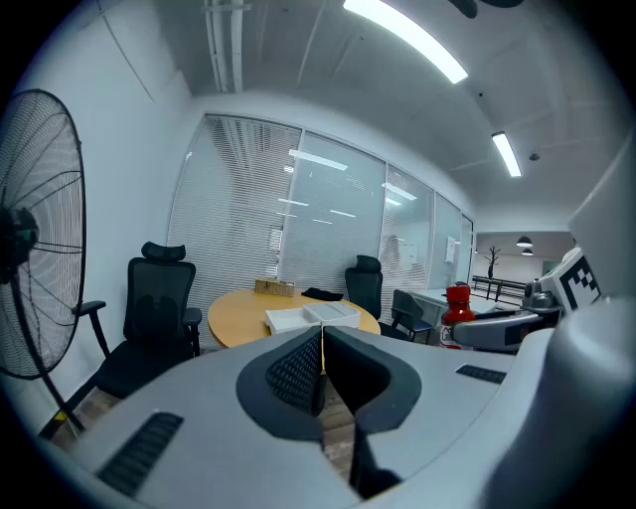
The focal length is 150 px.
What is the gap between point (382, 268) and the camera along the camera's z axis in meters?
1.66

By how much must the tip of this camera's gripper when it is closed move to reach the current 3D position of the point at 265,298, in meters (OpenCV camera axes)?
(-0.368, 0.250, 0.849)

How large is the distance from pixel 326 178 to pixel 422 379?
5.173ft

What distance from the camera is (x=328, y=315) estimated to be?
69.5 cm

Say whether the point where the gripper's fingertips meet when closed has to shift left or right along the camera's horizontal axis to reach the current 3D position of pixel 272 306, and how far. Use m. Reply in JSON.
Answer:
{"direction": "left", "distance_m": 0.286}

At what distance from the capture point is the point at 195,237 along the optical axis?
1.07 m

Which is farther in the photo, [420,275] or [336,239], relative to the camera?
[420,275]

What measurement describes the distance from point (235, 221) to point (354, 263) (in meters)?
1.21

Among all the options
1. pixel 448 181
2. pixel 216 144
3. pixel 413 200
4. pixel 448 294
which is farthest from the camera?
pixel 448 181

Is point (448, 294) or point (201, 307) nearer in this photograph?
point (448, 294)

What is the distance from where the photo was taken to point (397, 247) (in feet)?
5.68

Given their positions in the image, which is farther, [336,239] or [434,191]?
[434,191]

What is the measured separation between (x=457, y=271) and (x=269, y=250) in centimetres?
333.5

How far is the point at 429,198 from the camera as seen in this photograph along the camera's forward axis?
1.91m

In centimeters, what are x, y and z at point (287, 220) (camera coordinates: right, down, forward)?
(-28.3, -30.3, 131.2)

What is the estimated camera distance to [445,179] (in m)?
2.05

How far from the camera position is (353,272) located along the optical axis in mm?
1411

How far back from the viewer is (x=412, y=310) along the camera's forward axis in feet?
4.29

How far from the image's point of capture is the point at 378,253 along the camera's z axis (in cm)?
163.4

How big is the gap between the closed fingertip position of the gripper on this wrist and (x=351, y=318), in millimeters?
651

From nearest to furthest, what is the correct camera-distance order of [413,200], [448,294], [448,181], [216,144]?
[448,294]
[216,144]
[413,200]
[448,181]

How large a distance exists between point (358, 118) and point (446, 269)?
8.922ft

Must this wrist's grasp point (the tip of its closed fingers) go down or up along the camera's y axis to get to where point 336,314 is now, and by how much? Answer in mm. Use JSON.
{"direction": "down", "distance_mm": 249}

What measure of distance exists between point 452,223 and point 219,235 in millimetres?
3452

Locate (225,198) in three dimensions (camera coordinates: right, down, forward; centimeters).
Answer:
(-81.5, -48.3, 113.5)

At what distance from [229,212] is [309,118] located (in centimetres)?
129.2

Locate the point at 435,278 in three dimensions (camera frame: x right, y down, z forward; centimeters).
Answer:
(187.6, 40.3, 205.1)
